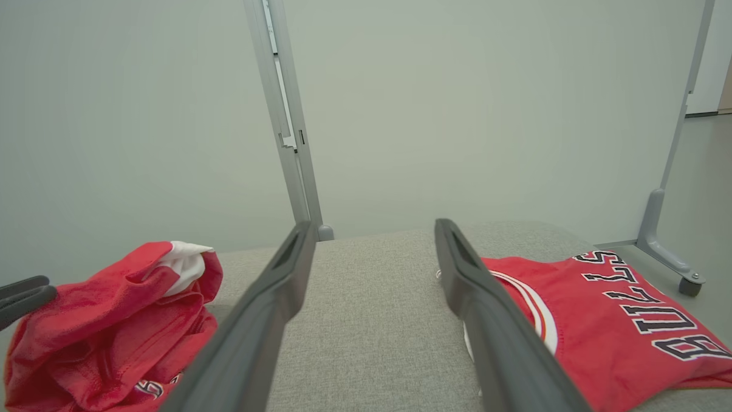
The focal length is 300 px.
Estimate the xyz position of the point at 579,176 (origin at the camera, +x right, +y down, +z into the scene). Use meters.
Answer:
(0.583, -0.080, 0.808)

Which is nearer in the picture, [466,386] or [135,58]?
[466,386]

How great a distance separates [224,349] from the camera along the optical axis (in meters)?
0.06

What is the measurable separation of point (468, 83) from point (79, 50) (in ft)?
2.92

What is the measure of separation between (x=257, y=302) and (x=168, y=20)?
80.7 cm

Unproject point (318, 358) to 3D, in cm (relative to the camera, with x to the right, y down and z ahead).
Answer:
(-4.2, 13.7, 26.8)

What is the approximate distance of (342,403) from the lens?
9.09 inches

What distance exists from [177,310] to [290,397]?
124mm

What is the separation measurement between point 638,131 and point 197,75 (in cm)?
111.1

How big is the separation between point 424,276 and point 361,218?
0.47 metres

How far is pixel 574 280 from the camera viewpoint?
0.29 metres

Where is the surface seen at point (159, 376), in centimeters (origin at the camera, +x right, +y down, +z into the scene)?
(-15.9, 13.2, 22.5)

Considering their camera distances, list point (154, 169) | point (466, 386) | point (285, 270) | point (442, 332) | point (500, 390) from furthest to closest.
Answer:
1. point (154, 169)
2. point (442, 332)
3. point (466, 386)
4. point (285, 270)
5. point (500, 390)

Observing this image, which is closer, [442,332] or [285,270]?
[285,270]

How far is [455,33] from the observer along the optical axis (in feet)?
2.20

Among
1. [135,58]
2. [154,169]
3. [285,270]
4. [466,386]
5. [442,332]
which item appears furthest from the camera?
[154,169]

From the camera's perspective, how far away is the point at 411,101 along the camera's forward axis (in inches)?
28.38

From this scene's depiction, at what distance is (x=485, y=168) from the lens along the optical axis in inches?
31.07

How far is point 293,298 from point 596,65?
92.4 centimetres

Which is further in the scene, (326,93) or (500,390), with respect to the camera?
(326,93)

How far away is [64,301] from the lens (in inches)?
7.71

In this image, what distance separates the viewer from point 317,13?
644 millimetres

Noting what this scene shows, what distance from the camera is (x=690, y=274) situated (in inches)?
28.45
